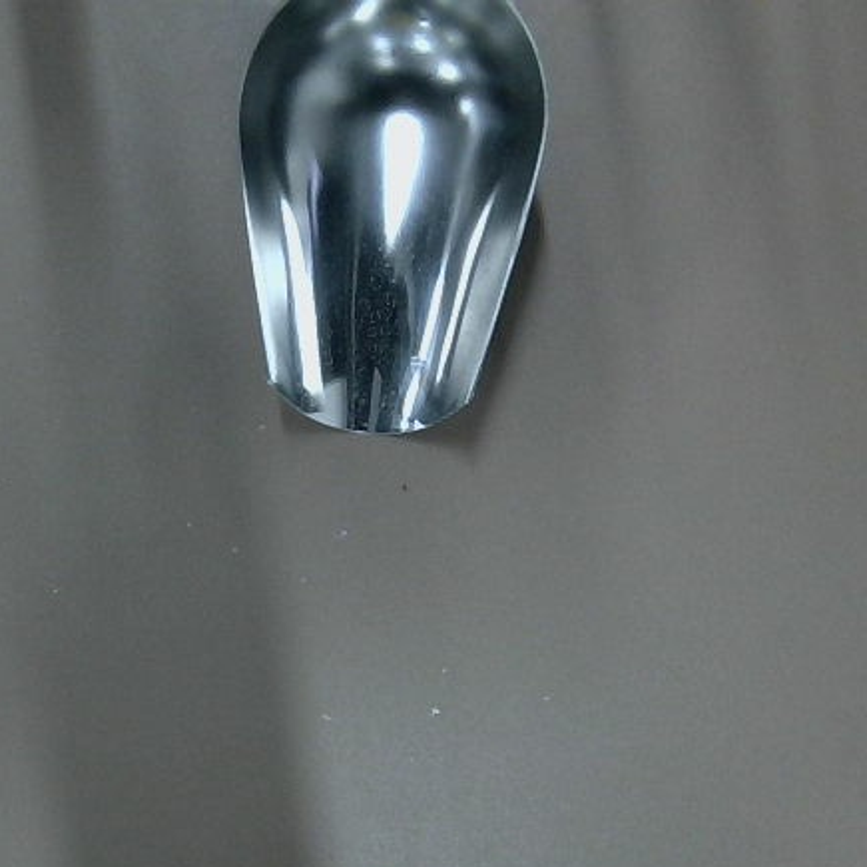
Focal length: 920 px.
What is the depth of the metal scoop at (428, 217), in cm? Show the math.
Real size ≈ 9.2 cm
Edge pixels: (248, 217), (527, 217)
Apparent size = 527 - 248 = 279 px
Depth = focal length · real size / apparent size = 920 · 9.2 / 279 = 30.3 cm
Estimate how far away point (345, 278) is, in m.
0.30
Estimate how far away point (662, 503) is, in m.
0.32
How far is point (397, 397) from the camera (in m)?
0.30
